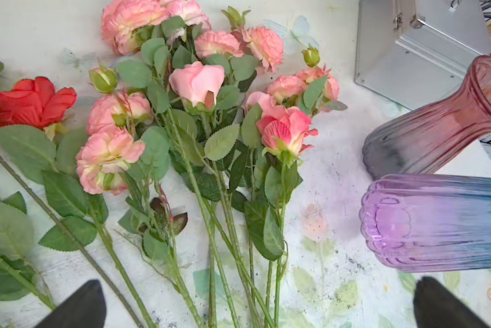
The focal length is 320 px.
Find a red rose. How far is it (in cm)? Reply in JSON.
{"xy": [31, 106], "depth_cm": 33.2}
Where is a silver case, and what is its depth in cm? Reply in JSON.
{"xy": [422, 39], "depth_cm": 50.5}
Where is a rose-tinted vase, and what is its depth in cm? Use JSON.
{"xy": [412, 145], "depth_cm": 45.4}
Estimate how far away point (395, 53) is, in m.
0.536
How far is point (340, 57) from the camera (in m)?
0.632
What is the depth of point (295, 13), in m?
0.643
